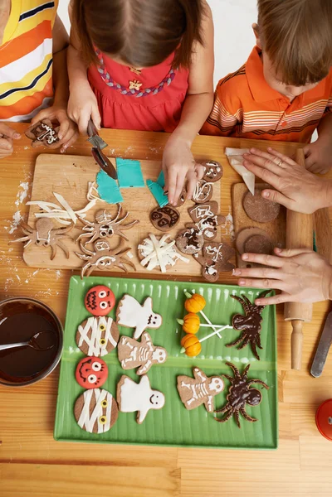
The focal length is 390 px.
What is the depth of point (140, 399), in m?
0.79
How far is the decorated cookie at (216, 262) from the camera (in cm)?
88.6
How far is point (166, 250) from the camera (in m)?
0.88
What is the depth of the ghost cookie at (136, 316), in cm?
84.1
